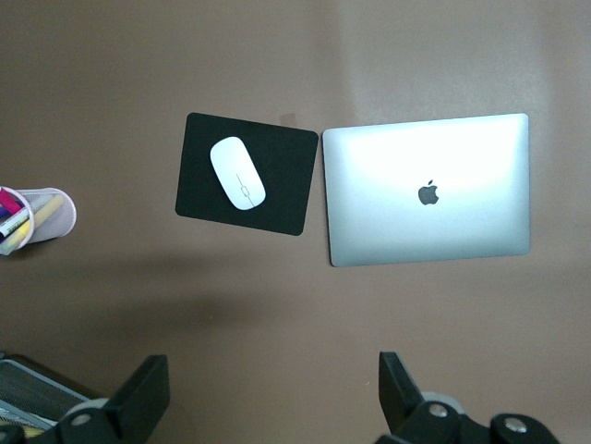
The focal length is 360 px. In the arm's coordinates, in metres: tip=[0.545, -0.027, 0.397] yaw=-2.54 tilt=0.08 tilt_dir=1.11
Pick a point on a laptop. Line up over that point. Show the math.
Laptop: pixel (436, 190)
Spot straight below the gripper: (309, 233)
Gap right in the picture ~ 0.192 m
Gap up in the picture ~ 0.064 m
Picture right, in the arm's axes = (cos(yaw), sin(yaw)) = (cos(-2.54), sin(-2.54)) = (-0.824, -0.566)
Picture up, in the arm's axes = (-sin(yaw), cos(yaw)) = (0.566, -0.824)
Move = gap right * picture right + gap up * picture up = 0.192 * (-0.824, -0.566) + 0.064 * (0.566, -0.824) = (-0.122, -0.161) m
Target = tip + move = (0.545, -0.027) + (-0.122, -0.161) = (0.423, -0.188) m
Length of the move = sqrt((-0.122)**2 + (-0.161)**2) = 0.202 m
Lined up before the move (within 0.02 m)? 0.202 >= 0.02, so no
